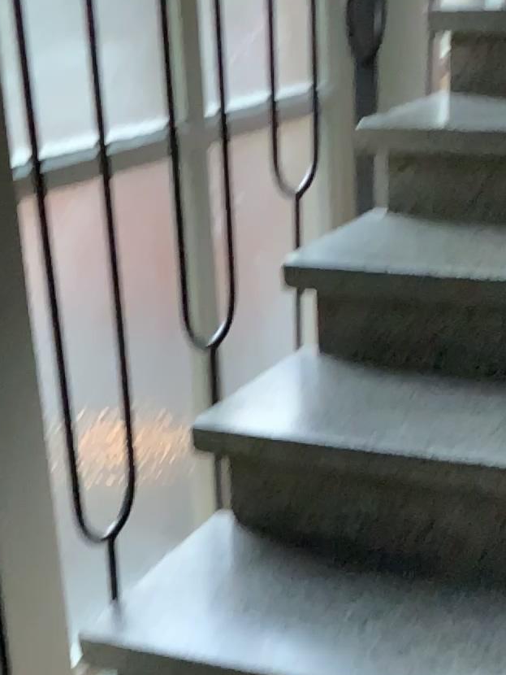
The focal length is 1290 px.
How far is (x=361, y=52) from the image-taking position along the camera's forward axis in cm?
291

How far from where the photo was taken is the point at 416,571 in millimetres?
1684

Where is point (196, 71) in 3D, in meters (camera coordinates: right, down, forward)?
(-0.11, -0.50, 2.51)

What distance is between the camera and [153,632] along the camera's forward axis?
5.08 feet

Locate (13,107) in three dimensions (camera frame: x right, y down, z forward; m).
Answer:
(-0.31, -0.30, 1.76)

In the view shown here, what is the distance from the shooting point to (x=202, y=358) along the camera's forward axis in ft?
8.48

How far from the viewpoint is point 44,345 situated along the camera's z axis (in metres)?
1.56

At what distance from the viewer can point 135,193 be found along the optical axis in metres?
2.46

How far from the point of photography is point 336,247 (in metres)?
2.16

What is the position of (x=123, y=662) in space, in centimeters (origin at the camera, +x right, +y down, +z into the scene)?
(-16, 39, 153)

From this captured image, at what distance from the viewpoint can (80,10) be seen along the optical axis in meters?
2.29

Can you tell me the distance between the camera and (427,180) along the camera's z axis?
87.3 inches
